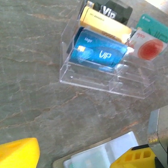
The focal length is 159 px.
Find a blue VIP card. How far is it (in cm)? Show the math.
Location: (97, 54)
Edge pixels: (95, 63), (106, 37)
Apparent size = √((106 - 95)² + (63 - 37)²) = 28 px
Actual size ≈ 4.8 cm
Depth = focal length × actual size / apparent size = 159 × 4.8 / 28 = 27.3 cm
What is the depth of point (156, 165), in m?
0.17
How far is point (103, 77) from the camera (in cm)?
31.6
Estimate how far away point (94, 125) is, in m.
0.26
